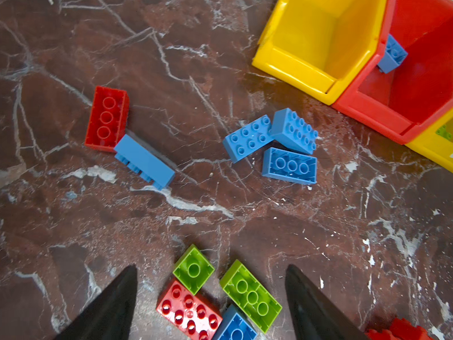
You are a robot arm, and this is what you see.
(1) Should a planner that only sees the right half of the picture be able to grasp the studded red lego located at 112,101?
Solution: no
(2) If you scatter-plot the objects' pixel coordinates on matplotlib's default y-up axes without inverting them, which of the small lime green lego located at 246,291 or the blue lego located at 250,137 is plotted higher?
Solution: the small lime green lego
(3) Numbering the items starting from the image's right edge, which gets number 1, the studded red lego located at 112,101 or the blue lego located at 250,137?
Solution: the blue lego
